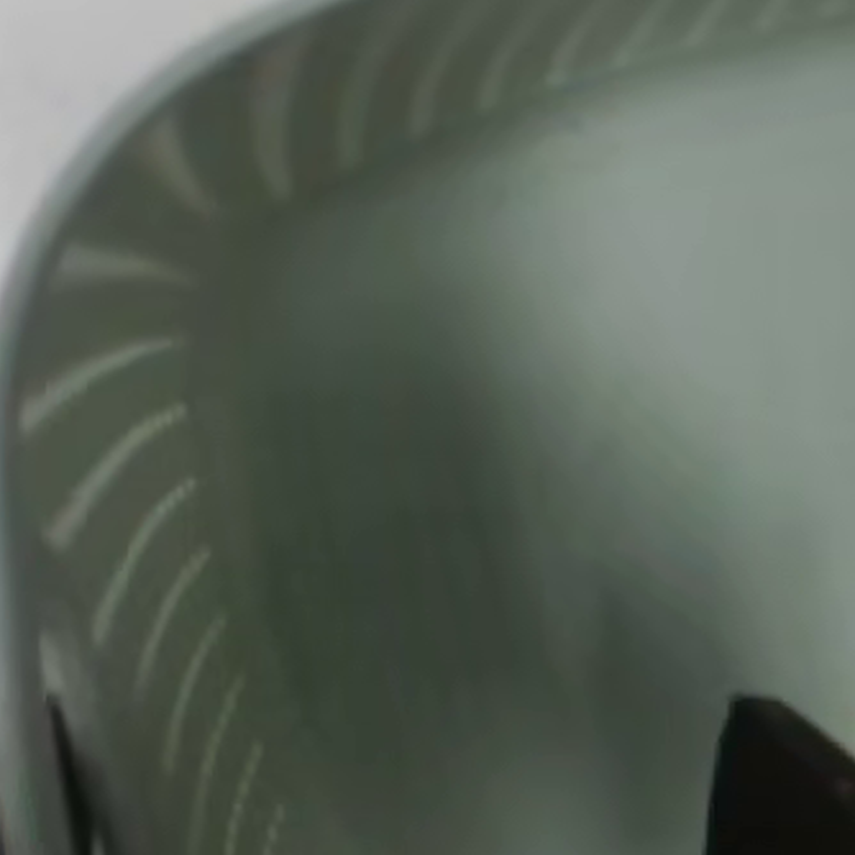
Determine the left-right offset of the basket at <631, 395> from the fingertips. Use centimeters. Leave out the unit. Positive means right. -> 3.7
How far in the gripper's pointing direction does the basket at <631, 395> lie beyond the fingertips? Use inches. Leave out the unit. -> 3.4
